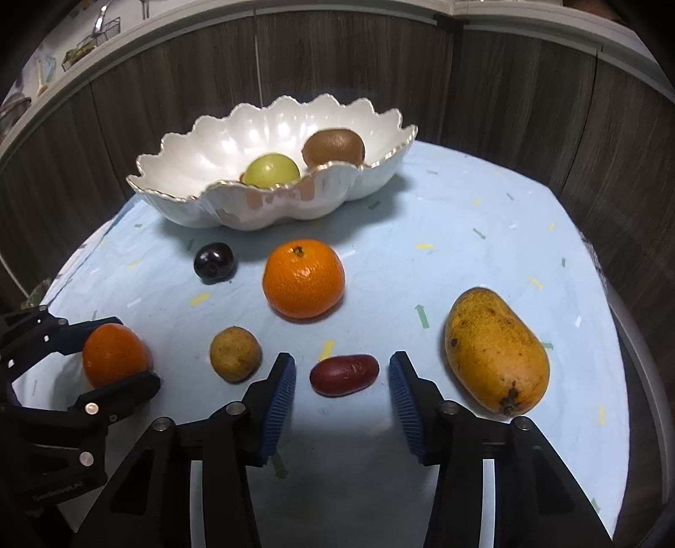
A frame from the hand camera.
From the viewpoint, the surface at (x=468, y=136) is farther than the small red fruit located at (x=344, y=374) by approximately 35.1 centimetres.
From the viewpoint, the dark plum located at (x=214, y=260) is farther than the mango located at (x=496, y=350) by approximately 6.1 centimetres.
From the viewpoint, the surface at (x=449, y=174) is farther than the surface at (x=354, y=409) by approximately 16.3 centimetres.
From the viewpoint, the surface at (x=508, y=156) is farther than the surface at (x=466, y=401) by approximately 26.3 centimetres.
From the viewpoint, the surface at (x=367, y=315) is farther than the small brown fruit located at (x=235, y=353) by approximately 3.7 centimetres.
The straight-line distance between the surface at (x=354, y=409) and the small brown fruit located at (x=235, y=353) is 6.3 centimetres.
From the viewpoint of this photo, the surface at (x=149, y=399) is 11.0 centimetres away.
